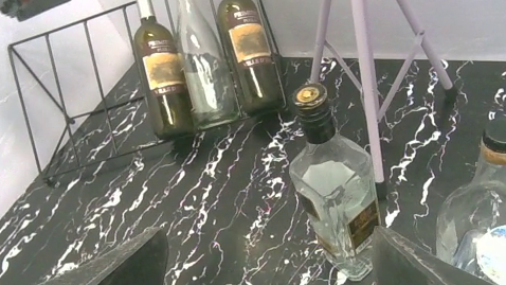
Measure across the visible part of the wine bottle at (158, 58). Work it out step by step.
Physical span ≈ 6.9 cm
Endpoints: (140, 62), (178, 54)
Apparent span = √((178 − 140)² + (62 − 54)²) = 39 px
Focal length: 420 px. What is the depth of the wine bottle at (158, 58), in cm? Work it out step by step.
Distance from the camera = focal length × physical span ÷ apparent span = 420 × 6.9 ÷ 39 = 74.3 cm
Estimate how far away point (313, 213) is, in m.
0.436
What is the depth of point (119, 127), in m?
0.884
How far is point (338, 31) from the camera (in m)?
0.790
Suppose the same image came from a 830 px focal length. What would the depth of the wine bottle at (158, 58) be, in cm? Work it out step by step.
Distance from the camera = focal length × physical span ÷ apparent span = 830 × 6.9 ÷ 39 = 146.8 cm
